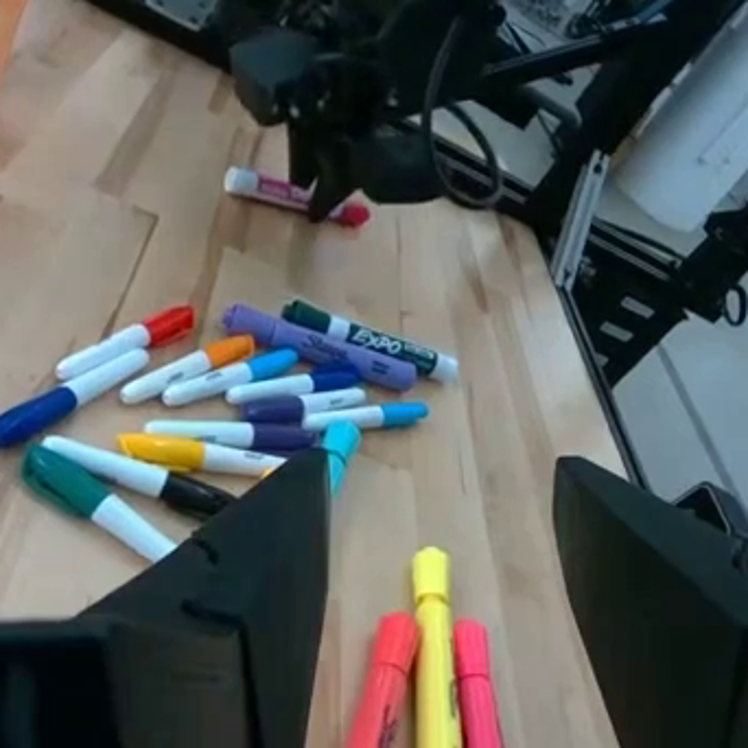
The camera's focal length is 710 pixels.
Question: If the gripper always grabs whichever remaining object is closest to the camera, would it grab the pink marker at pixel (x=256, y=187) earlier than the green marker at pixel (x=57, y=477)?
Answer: No

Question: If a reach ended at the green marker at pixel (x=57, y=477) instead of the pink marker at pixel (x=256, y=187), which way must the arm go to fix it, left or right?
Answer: Right

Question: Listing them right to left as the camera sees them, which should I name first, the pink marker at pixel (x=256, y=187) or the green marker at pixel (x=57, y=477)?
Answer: The pink marker

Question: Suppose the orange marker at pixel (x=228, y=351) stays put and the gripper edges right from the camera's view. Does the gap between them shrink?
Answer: No

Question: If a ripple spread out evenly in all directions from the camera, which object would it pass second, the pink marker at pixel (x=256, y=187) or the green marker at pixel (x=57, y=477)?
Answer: The pink marker

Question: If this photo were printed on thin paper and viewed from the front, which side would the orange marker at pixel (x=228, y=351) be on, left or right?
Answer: Left

